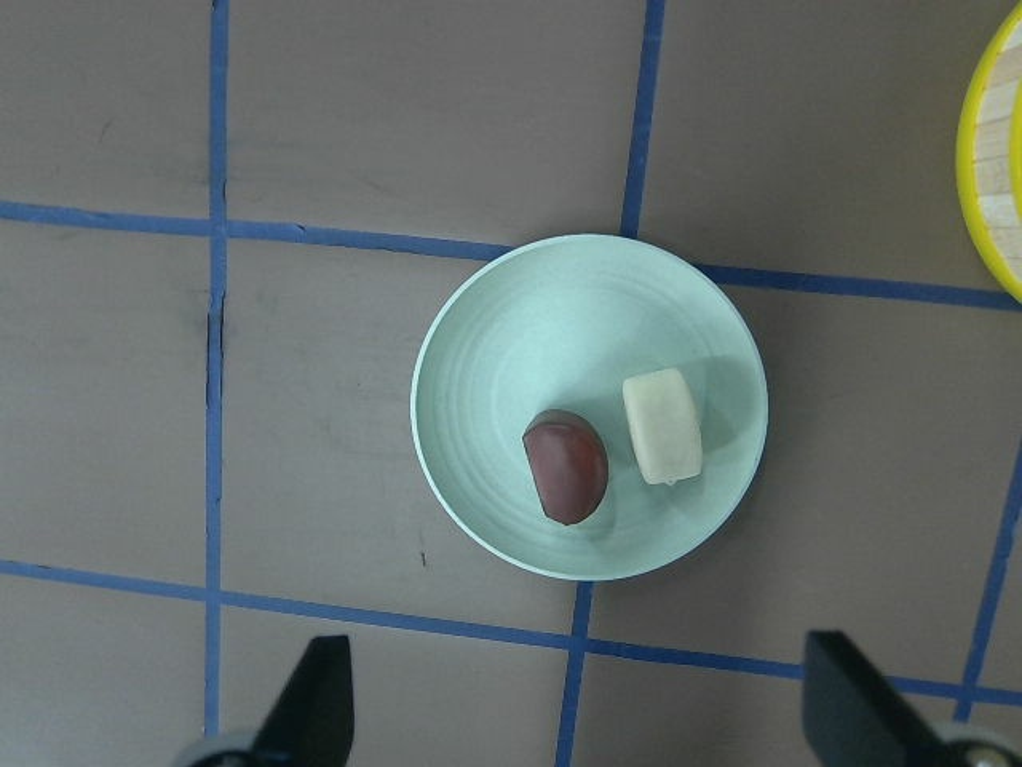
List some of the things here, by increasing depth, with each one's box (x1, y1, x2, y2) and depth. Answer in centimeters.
1. white rectangular block: [623, 368, 703, 484]; 39.7 cm
2. dark red toy food: [522, 409, 608, 526]; 40.2 cm
3. light green plate: [410, 235, 768, 580]; 43.0 cm

